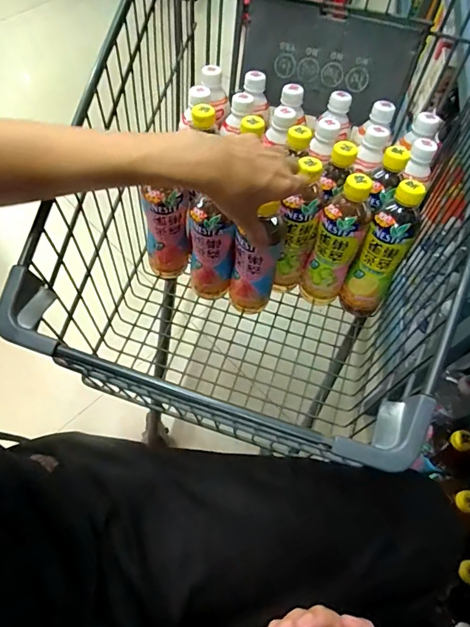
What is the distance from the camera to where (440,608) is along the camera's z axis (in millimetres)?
644

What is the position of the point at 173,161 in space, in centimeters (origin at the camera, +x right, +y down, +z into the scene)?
(-5.3, -12.9, 35.7)

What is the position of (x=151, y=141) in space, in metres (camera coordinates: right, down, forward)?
(-0.073, -0.149, 0.363)

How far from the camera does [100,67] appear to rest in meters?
0.446

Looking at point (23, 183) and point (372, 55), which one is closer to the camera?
point (23, 183)

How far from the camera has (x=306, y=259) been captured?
24.71 inches

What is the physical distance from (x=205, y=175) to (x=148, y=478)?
293 millimetres

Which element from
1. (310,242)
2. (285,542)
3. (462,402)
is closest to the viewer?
(285,542)

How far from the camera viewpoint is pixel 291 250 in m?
0.612

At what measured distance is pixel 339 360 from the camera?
0.626m

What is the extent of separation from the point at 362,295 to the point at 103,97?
0.433m

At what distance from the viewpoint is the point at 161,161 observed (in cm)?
35.6

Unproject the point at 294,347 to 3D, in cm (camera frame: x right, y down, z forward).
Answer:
(9.0, 5.2, 64.0)

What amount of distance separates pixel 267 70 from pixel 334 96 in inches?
4.89

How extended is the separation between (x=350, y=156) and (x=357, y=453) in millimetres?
390

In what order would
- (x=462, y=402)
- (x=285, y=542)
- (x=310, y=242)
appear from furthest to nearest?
1. (x=462, y=402)
2. (x=310, y=242)
3. (x=285, y=542)

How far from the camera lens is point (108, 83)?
1.542 ft

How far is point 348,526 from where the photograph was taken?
15.97 inches

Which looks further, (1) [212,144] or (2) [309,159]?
(2) [309,159]

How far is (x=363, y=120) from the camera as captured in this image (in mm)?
684

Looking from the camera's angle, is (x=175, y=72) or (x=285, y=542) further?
(x=175, y=72)

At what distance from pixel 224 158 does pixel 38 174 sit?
0.514 ft

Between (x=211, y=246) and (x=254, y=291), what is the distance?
98 millimetres
